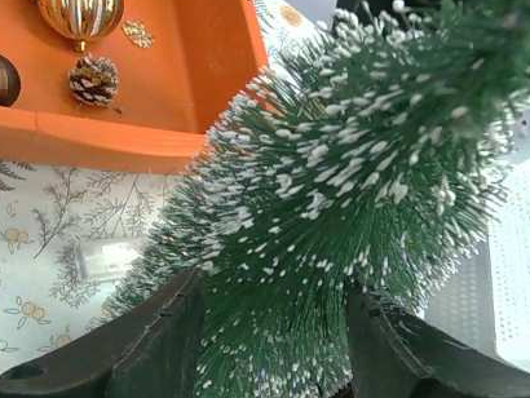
Judging by the image, how wide do you think the pine cone at pixel x=93, y=78 is?
[1] 0.9 cm
[2] 9.1 cm
[3] 4.3 cm
[4] 2.0 cm
-> 3
Distance from camera: which is greater, the tree at pixel x=352, y=167 or the pine cone at pixel x=93, y=78?
[1] the pine cone
[2] the tree
-> 1
